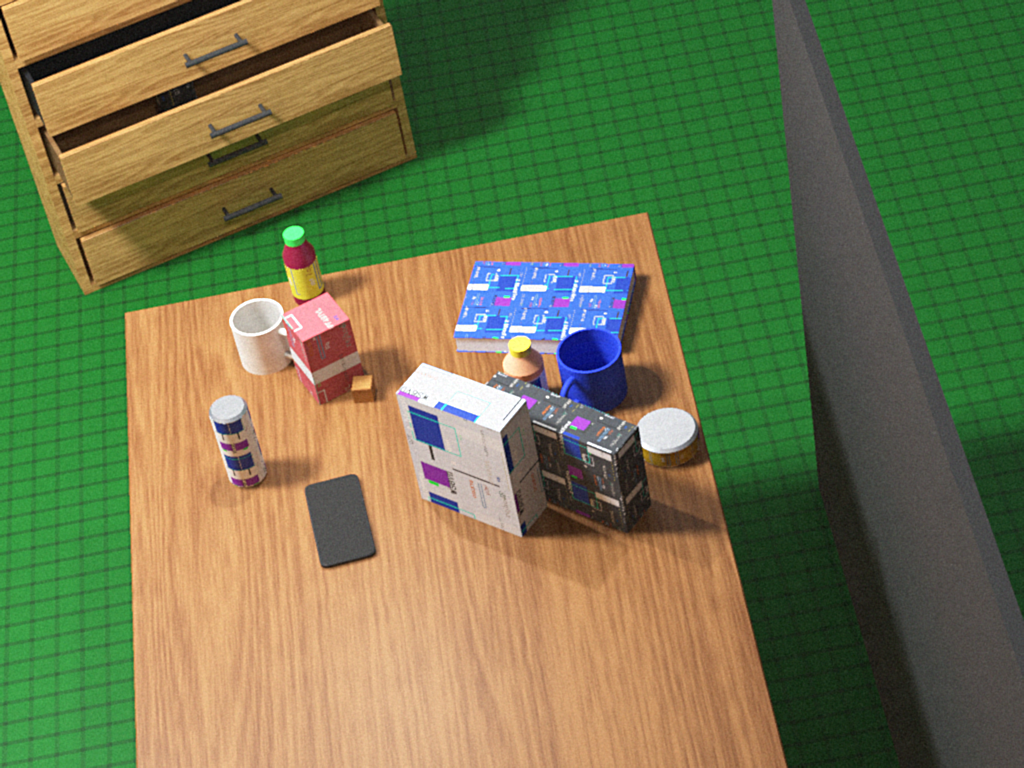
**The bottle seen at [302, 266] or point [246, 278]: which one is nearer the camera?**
bottle seen at [302, 266]

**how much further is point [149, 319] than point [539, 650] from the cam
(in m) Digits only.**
0.57

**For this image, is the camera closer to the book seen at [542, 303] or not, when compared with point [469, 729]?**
No.

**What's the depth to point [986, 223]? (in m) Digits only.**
4.85

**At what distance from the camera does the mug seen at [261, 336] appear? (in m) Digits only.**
3.80

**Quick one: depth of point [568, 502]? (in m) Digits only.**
3.56

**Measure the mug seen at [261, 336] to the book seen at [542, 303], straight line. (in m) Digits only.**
0.40

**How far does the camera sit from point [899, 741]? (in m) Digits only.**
3.96

